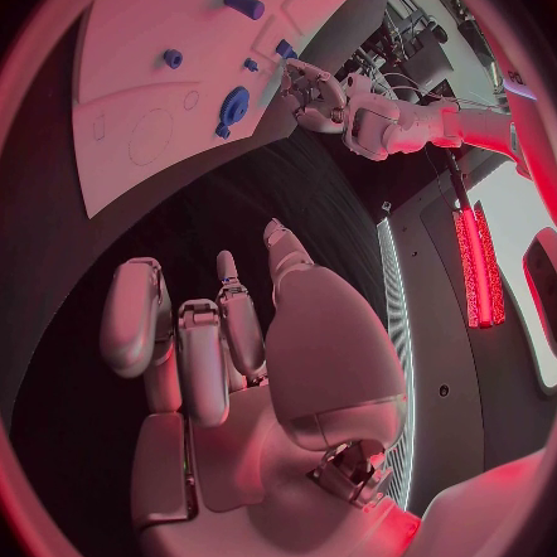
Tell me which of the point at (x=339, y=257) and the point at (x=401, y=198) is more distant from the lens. The point at (x=401, y=198)
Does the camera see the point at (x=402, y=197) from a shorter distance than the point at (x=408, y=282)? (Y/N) N
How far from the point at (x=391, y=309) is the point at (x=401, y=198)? 5.5 ft
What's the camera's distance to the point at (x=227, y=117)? 0.8 ft
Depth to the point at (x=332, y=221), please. 5.0 ft
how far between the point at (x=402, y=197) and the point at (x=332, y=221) 6.0 ft
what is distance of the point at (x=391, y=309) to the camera 5.3 ft
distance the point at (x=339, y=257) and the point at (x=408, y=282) 3.1 ft
